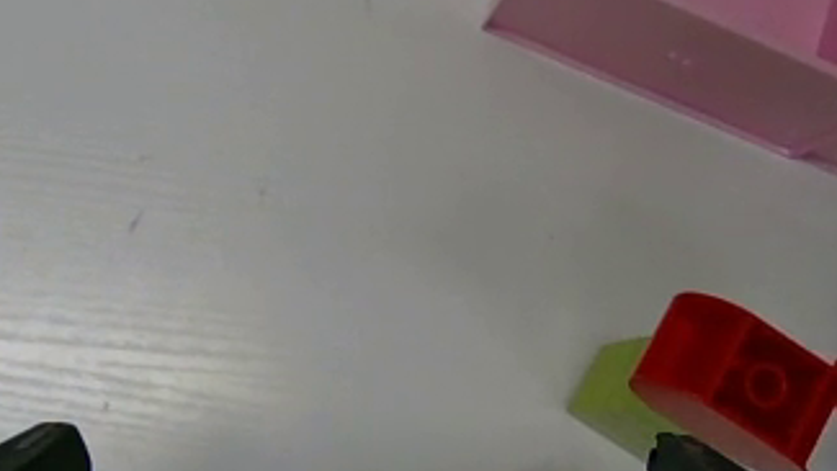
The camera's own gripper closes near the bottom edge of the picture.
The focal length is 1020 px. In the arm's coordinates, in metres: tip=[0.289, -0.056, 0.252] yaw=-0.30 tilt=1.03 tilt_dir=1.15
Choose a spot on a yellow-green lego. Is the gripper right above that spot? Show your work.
Yellow-green lego: at (603, 400)
Where the gripper would land: (248, 464)
Error right in the image ≈ 0.128 m
Error up in the image ≈ 0.025 m
Image right, in the arm's axes = (cos(yaw), sin(yaw)) = (cos(-0.30), sin(-0.30)) = (0.955, -0.296)
Image up, in the arm's axes = (-sin(yaw), cos(yaw)) = (0.296, 0.955)
Move = error right · image right + error up · image up = 0.128 · (0.955, -0.296) + 0.025 · (0.296, 0.955) = (0.130, -0.014) m
Goal = tip + move = (0.289, -0.056) + (0.130, -0.014) = (0.419, -0.070) m
Length of the move = √(0.130² + (-0.014)²) = 0.131 m
Lined up (within 0.02 m)? 0.131 ≥ 0.02, so no
